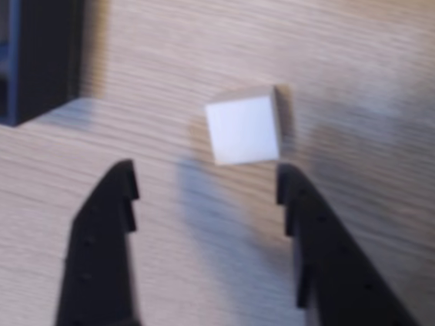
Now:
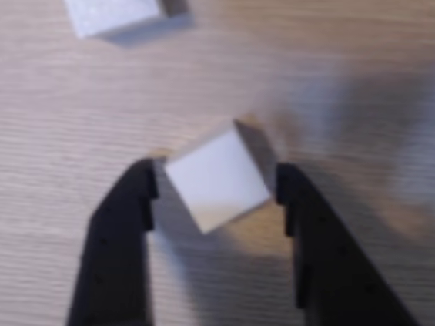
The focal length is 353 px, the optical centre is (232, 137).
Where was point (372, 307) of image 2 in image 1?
on the gripper
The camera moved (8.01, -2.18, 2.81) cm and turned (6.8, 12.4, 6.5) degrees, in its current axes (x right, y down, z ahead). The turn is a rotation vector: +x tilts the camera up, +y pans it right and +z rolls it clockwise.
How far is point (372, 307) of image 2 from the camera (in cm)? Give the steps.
Match in image 1: it moves with the camera, so can't triangulate
Depth by eye ≈ 6.5 cm
